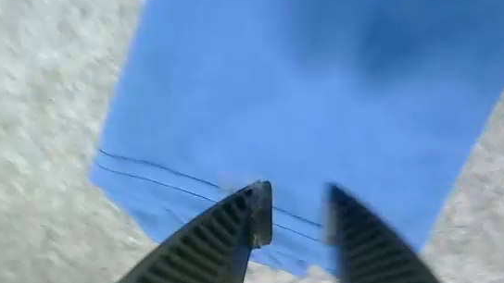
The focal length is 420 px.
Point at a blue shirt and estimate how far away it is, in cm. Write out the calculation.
Location: (347, 62)
Opposite edges: (141, 13), (486, 119)
Apparent size = √((486 - 141)² + (119 - 13)²) = 361 px
Actual size ≈ 16.0 cm
Distance = focal length · actual size / apparent size = 420 · 16.0 / 361 = 18.6 cm
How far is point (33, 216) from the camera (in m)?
0.235
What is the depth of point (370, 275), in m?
0.092
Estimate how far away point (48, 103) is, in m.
0.213
